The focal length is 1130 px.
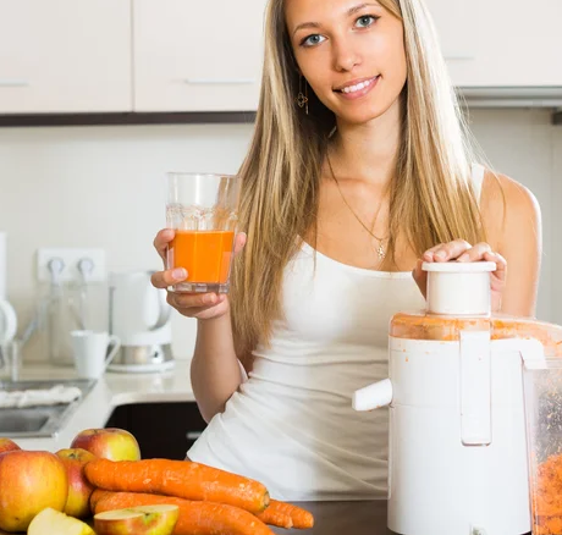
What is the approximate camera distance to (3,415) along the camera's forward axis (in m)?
2.37

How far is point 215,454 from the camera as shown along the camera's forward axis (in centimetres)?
164

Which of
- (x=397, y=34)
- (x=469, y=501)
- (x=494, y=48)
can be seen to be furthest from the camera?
(x=494, y=48)

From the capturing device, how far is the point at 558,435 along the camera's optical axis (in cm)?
109

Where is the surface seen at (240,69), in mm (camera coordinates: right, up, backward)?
(-98, 475, -2691)

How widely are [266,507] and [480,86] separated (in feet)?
5.96

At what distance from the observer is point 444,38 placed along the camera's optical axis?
2682 mm

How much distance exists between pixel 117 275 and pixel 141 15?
65cm

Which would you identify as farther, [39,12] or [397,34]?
[39,12]

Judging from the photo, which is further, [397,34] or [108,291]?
[108,291]

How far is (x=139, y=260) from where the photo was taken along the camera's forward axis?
3057 mm

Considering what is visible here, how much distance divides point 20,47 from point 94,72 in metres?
0.19

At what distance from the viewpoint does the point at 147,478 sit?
42.2 inches

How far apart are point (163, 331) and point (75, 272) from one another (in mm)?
357

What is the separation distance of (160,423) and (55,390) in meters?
0.26

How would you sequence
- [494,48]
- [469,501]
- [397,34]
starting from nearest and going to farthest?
[469,501]
[397,34]
[494,48]

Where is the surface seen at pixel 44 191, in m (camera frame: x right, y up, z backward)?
(-0.64, 0.21, -3.05)

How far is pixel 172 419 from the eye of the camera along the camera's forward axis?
101 inches

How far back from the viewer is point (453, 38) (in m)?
2.68

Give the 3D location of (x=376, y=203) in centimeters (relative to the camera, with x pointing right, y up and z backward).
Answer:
(14, 10, -170)

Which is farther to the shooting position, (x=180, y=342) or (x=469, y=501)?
(x=180, y=342)

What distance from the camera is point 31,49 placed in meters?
2.71

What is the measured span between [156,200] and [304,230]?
1.42 m
